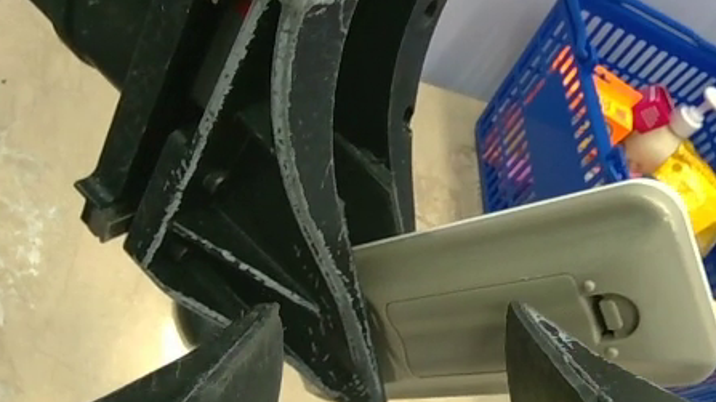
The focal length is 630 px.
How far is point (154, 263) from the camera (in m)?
0.175
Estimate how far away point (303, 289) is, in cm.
17.2
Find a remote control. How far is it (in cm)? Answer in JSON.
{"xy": [545, 269], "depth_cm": 14.4}
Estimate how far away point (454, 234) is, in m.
0.161
